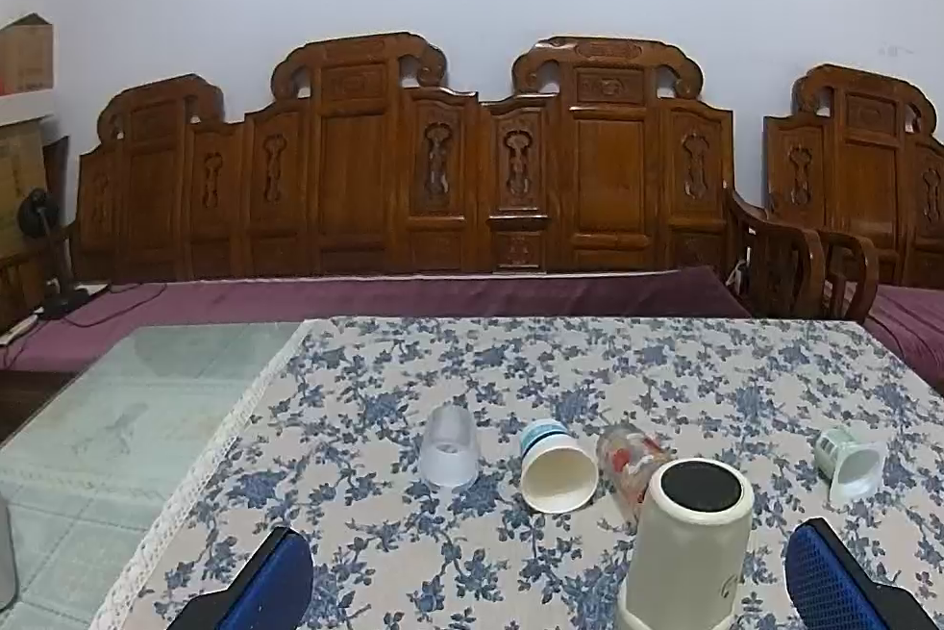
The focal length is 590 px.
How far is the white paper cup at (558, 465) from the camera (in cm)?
54.3
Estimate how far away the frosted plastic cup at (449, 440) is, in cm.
61.1
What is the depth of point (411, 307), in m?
1.342
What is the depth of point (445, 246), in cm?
159.0
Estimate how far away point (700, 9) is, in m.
1.440
